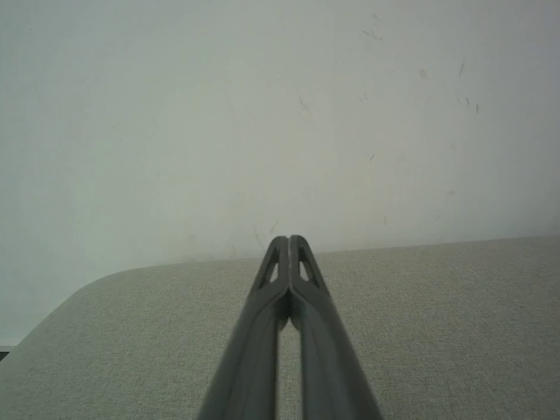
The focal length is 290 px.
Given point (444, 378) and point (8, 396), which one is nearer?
point (444, 378)

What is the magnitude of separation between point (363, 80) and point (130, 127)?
40.9 centimetres

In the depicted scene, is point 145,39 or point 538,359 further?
point 145,39

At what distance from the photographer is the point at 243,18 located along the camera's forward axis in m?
0.426

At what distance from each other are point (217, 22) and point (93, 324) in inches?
18.42

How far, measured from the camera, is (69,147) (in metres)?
0.524

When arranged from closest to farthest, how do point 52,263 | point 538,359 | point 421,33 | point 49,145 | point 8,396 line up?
point 538,359
point 8,396
point 421,33
point 49,145
point 52,263

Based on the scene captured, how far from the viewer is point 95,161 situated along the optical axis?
0.537 meters

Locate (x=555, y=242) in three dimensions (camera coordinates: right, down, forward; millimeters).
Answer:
(383, 46, 360)

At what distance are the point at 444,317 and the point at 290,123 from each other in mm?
370

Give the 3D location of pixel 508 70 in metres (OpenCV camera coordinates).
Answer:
(0.379, -0.231, 0.427)

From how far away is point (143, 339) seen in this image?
34.4cm

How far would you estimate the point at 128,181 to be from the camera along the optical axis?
1.839 feet

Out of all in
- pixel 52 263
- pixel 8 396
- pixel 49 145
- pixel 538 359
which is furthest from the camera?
pixel 52 263

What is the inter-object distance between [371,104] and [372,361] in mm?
391

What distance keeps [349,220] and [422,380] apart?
14.57 inches

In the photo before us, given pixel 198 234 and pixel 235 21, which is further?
pixel 198 234

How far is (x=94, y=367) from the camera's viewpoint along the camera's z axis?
1.052ft

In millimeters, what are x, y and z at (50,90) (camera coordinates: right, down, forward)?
(-385, -201, 480)

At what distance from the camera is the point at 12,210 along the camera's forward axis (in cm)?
58.2

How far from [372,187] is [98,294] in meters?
0.503

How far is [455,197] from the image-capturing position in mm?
548

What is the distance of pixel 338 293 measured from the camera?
0.359 meters
